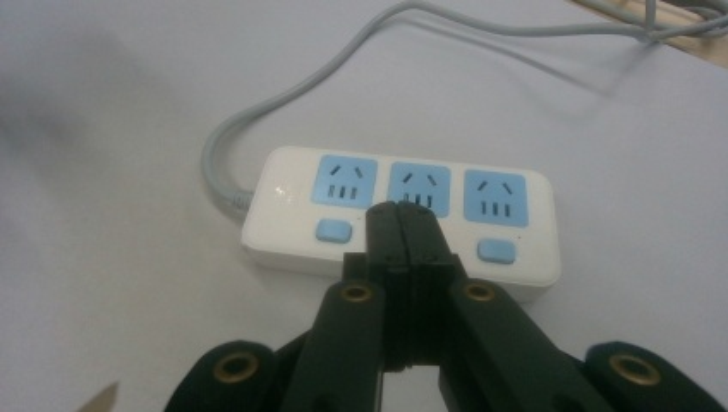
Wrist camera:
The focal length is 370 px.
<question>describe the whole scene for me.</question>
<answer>a white power strip with light blue socket panels sits on a plain, pale surface, and its grey cord curves up toward the top right. a dark gripper with brass-coloured rings at its joints reaches in from the bottom, covering part of the strip.</answer>
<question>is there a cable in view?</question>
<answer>yes, a grey one</answer>
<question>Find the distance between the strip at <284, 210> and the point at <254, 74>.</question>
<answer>15.3 cm</answer>
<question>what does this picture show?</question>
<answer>a robot gripper is held over a white and blue power strip on a pale surface.</answer>
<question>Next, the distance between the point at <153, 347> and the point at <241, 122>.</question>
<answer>15.8 cm</answer>
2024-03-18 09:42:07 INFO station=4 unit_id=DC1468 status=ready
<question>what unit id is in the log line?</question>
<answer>the unit id is DC1468.</answer>
